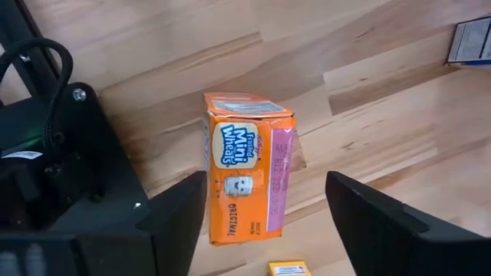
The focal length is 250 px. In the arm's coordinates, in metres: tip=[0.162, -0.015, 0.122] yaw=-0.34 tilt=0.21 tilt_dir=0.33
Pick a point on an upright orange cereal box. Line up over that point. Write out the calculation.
Upright orange cereal box: at (245, 165)
Going straight down, the gripper lands at: (263, 173)
Offset right in the picture ≈ -0.009 m
Offset up in the picture ≈ 0.004 m
Picture right, in the arm's axes = (cos(yaw), sin(yaw)) = (cos(-0.34), sin(-0.34)) = (0.943, -0.333)
Picture up, in the arm's axes = (-sin(yaw), cos(yaw)) = (0.333, 0.943)
Move = offset right · picture right + offset up · picture up = -0.009 · (0.943, -0.333) + 0.004 · (0.333, 0.943) = (-0.007, 0.007) m
Target = tip + move = (0.162, -0.015) + (-0.007, 0.007) = (0.155, -0.008) m
Distance to move = √((-0.007)² + 0.007²) = 0.010 m
Already lined up (within 0.02 m)? 0.010 < 0.02, so yes
